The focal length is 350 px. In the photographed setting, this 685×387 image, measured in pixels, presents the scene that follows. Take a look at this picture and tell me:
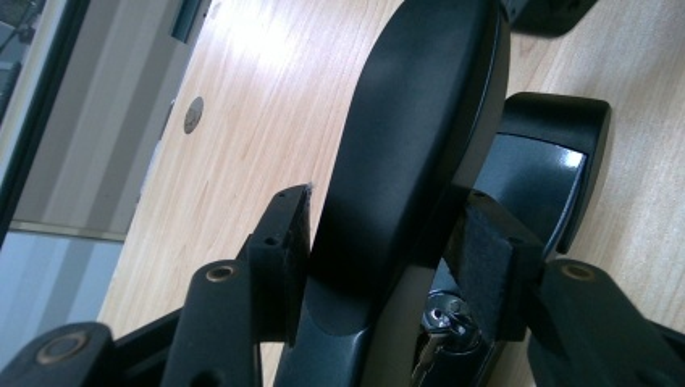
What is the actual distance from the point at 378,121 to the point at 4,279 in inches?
59.74

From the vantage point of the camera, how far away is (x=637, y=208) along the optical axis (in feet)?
0.423

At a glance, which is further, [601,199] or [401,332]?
[601,199]

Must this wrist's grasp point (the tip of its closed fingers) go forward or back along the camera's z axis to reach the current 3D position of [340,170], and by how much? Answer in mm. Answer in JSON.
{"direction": "back", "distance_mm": 33}

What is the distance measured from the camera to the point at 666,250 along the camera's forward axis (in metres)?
0.122

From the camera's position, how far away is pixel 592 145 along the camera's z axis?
133mm

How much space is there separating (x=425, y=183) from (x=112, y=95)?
152.0 cm

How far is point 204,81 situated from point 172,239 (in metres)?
0.199

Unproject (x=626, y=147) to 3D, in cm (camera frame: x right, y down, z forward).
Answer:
(11.0, -1.8, 13.5)

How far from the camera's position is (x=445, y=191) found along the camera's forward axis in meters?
0.071

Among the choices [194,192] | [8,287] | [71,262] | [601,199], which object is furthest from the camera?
[71,262]

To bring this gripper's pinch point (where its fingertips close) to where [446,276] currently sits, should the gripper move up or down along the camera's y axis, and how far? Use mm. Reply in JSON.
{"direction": "down", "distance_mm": 30}

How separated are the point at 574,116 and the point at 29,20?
1.860m

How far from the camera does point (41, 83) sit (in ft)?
2.895

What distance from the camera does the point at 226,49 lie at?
412mm

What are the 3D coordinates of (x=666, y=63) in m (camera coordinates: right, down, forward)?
(0.123, -0.049, 0.133)

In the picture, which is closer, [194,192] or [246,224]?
[246,224]

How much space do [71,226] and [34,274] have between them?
184 mm

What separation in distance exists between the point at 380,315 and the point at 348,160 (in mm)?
34

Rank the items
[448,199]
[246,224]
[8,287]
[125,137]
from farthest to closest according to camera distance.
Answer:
1. [125,137]
2. [8,287]
3. [246,224]
4. [448,199]

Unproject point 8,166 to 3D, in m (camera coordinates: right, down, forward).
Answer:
(-0.827, -0.066, 0.862)

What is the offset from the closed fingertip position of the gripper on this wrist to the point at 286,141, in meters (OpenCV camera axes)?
(-0.056, -0.050, 0.174)

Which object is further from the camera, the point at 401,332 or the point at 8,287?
the point at 8,287

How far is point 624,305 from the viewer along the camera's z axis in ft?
0.187

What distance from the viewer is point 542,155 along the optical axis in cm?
14.2

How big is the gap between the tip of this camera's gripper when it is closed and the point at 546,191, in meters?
0.076

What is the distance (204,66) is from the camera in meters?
0.451
